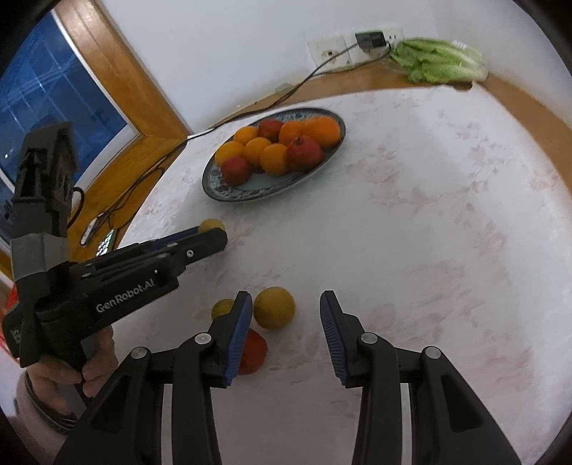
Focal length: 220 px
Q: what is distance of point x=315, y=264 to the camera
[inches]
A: Point x=315, y=264 sits about 6.0 inches away.
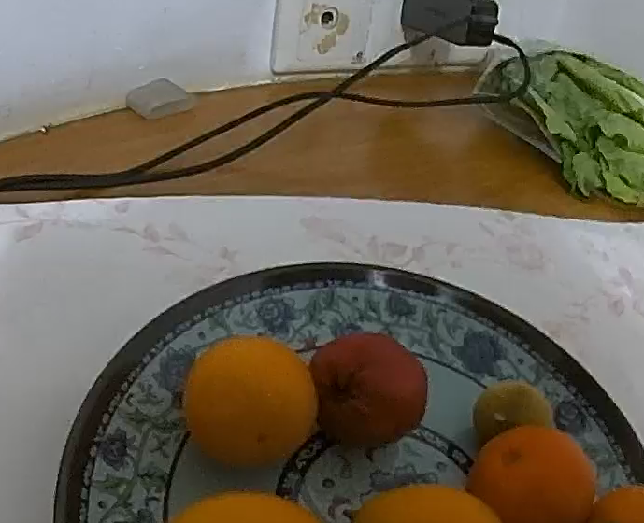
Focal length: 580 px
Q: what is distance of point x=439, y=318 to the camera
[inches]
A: Point x=439, y=318 sits about 7.8 inches away.
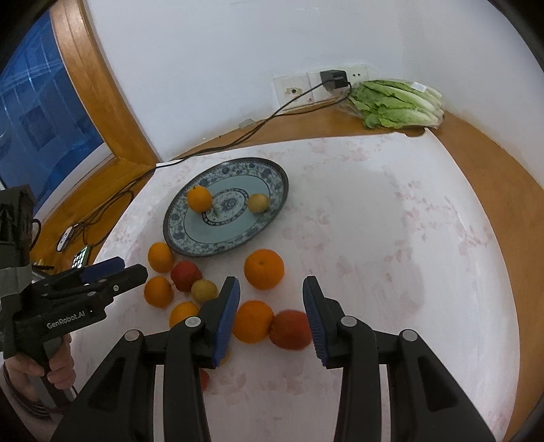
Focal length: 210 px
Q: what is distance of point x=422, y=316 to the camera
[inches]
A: Point x=422, y=316 sits about 5.0 inches away.
